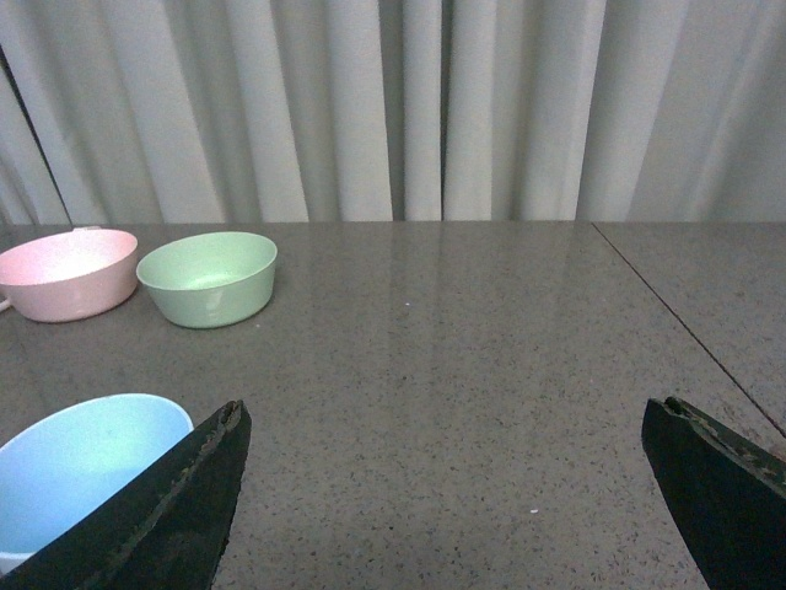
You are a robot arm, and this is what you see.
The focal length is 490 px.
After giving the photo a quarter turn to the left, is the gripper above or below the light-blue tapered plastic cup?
Above
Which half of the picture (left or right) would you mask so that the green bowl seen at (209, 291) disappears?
Left
